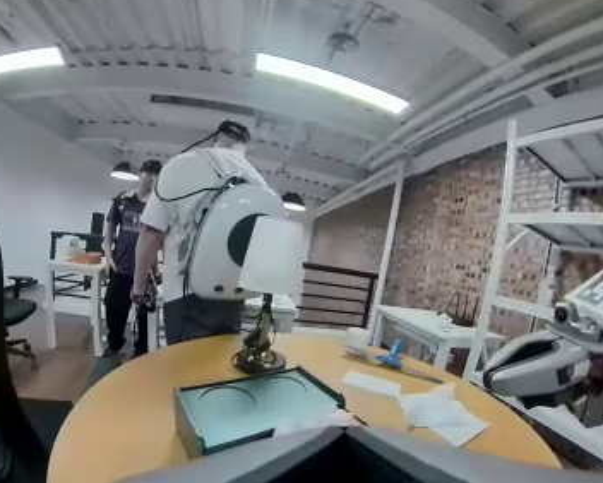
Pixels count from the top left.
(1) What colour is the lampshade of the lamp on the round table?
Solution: White.
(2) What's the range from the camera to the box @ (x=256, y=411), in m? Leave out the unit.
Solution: 0.33
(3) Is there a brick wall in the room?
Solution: Yes, there is a brick wall on the right side of the room.
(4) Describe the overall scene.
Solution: This is an indoor workspace with a round table in the foreground holding a lamp, a shallow box-like tray, a cup and some crumpled white material. Two people stand behind the table, one of them wearing a large hard-shell backpack. Shelves and part of a robot-like device are on the right, and bright strip lights hang from the ceiling.
